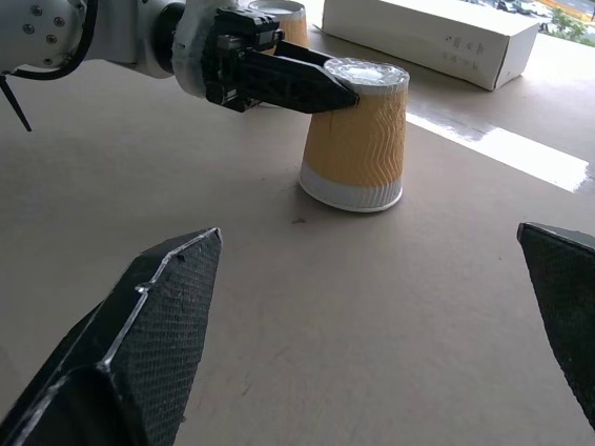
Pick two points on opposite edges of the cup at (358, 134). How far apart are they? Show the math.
Actual span ≈ 10.0 cm
Edges: (346, 210), (370, 62)
Apparent span = √((370 − 346)² + (210 − 62)²) = 150 px
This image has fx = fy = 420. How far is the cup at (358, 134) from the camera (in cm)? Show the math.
Depth = focal length × actual span ÷ apparent span = 420 × 10.0 ÷ 150 = 28.0 cm
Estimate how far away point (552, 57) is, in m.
0.596
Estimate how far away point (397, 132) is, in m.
0.275
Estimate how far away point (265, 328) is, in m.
0.207
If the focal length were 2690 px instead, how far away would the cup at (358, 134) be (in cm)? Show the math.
Depth = focal length × actual span ÷ apparent span = 2690 × 10.0 ÷ 150 = 179.3 cm
